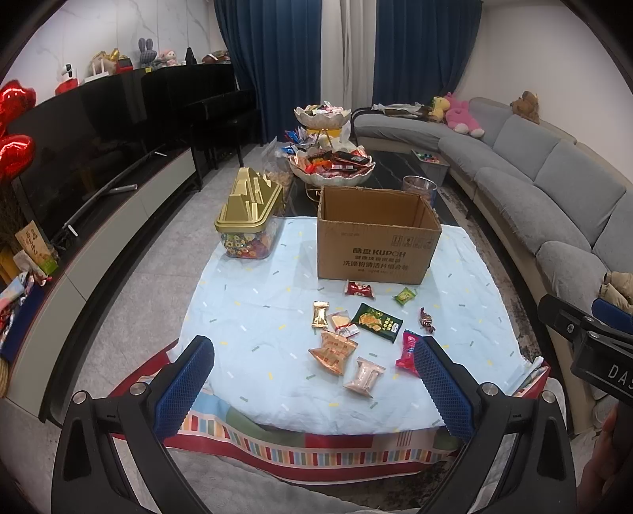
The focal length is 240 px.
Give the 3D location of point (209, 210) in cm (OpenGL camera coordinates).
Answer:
(-72.4, 40.4, -154.3)

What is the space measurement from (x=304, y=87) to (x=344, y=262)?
2.55 meters

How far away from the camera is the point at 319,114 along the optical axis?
0.64 metres

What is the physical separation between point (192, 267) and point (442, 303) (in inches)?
44.65

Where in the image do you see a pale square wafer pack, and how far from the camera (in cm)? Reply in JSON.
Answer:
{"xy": [343, 323], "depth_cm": 43.7}

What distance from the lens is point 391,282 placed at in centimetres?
50.7

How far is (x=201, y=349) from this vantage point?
0.10 m

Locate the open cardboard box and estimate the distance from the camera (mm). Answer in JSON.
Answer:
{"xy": [376, 241], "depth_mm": 433}

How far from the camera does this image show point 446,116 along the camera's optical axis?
1.93 meters

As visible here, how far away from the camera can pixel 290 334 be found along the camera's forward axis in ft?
1.41

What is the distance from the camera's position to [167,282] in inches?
42.56

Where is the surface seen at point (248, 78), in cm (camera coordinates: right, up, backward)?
(-74.7, 219.1, -208.7)

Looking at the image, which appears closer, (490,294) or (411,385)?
(411,385)

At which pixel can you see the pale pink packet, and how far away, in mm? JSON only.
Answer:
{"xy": [364, 376], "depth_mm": 346}

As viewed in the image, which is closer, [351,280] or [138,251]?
[351,280]

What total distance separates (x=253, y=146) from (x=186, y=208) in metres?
1.43

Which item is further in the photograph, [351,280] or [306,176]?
[306,176]

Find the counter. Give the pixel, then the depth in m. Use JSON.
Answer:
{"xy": [245, 316], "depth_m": 0.457}

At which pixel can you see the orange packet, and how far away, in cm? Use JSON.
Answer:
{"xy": [333, 351], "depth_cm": 36.4}

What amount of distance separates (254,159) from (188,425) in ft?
8.02

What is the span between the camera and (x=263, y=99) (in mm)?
2228

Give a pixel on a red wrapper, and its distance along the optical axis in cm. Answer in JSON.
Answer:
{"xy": [359, 289], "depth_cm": 48.3}

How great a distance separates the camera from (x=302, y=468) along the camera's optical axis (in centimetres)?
32.2
